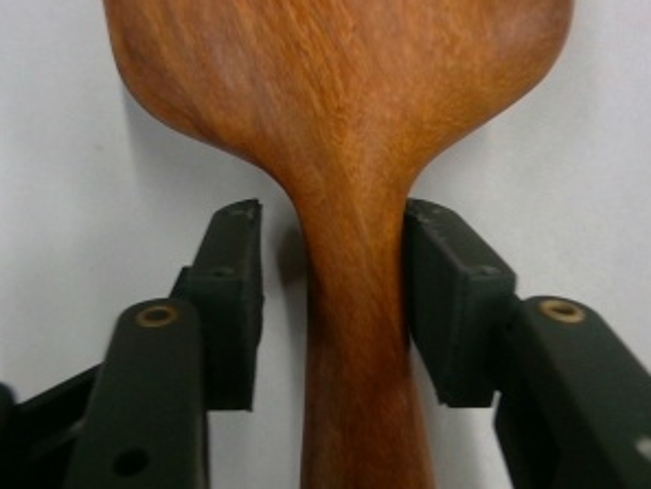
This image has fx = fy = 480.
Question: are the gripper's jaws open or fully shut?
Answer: open, not fully shut

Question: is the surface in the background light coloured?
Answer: yes, it's whitish grey

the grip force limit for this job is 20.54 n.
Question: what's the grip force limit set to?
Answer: the grip force limit is 20.54 n.

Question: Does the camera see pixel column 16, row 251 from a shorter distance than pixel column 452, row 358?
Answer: Nope.

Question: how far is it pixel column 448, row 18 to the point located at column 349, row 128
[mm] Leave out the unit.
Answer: 27

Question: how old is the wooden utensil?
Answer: can't tell its age from the photo.

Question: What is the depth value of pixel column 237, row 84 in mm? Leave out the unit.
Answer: 90

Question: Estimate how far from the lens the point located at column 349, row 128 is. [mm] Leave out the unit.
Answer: 90

